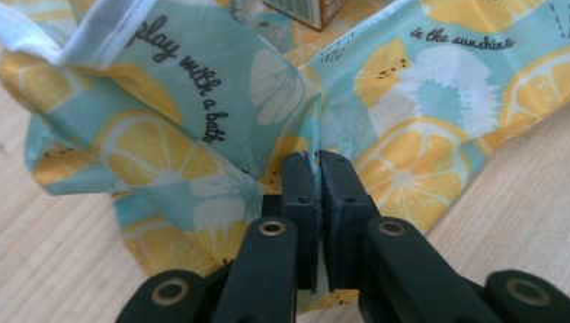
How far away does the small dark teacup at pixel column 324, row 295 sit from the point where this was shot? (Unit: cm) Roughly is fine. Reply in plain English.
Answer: I can't find the small dark teacup in this picture.
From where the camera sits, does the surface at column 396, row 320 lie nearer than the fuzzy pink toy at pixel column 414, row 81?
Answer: I can't find the fuzzy pink toy in this picture.
